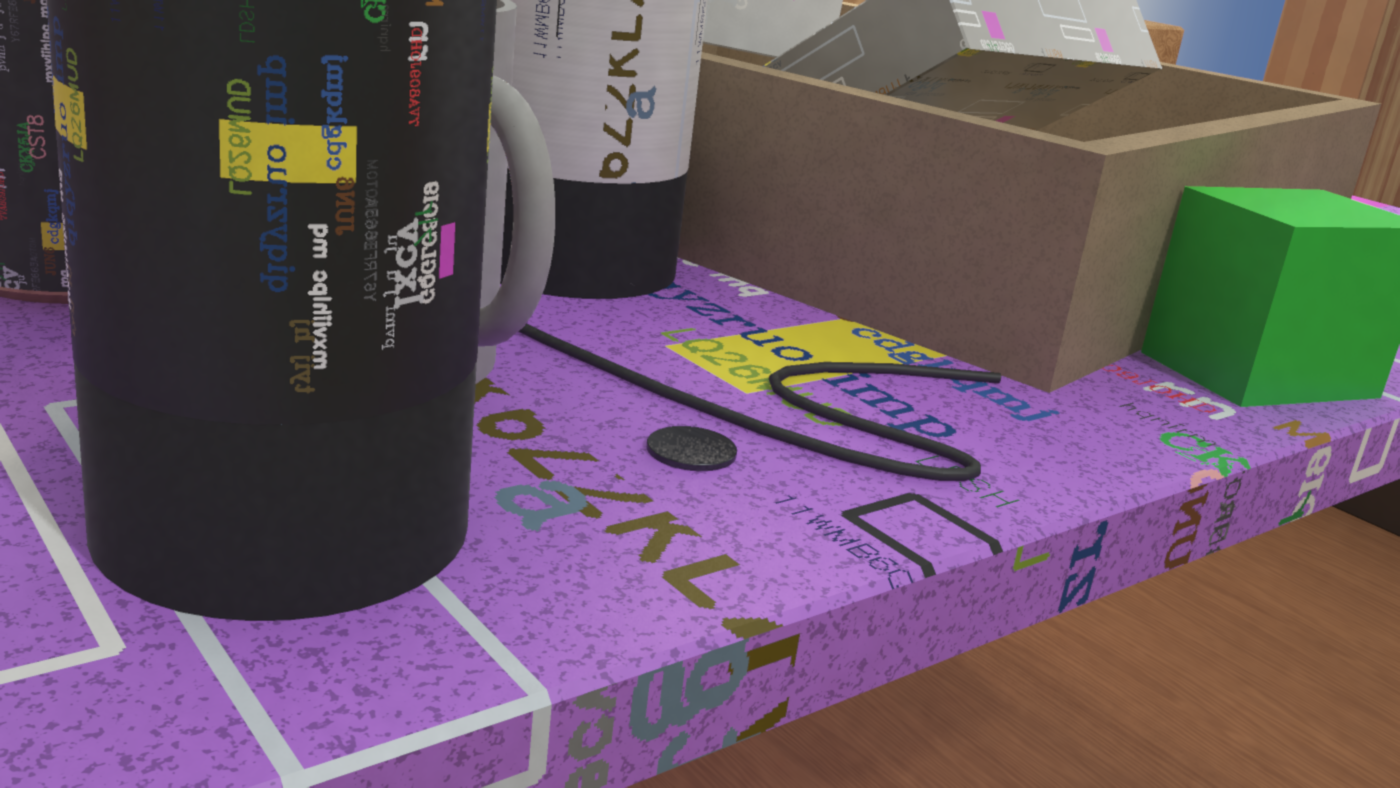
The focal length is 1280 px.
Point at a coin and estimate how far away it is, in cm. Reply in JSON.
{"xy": [691, 448], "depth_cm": 32.4}
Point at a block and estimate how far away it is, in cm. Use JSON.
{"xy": [1279, 296], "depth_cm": 39.4}
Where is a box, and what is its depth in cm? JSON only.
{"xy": [983, 54], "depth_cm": 45.7}
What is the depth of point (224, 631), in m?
0.232
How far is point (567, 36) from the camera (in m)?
0.397
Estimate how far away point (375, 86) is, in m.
0.207
